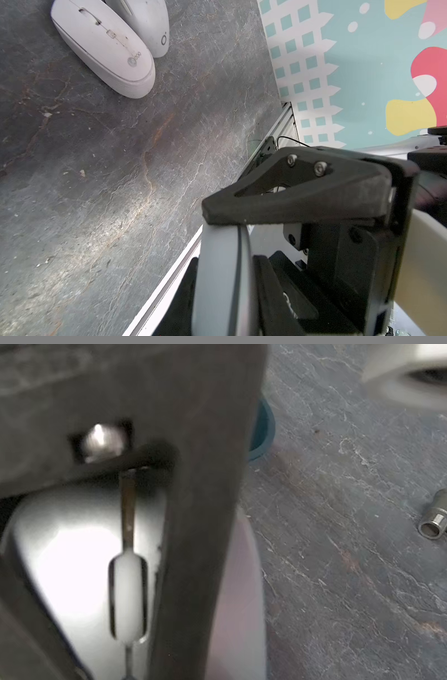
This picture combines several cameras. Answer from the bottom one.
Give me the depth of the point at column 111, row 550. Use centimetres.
About 6.6 cm.
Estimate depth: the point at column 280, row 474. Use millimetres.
About 400 mm.
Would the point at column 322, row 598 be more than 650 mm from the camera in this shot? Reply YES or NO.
NO.
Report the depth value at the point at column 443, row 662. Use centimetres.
About 35.3 cm.
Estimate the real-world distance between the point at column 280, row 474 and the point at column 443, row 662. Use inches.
About 7.6 in.
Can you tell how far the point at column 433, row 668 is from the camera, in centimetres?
About 34.6 cm.
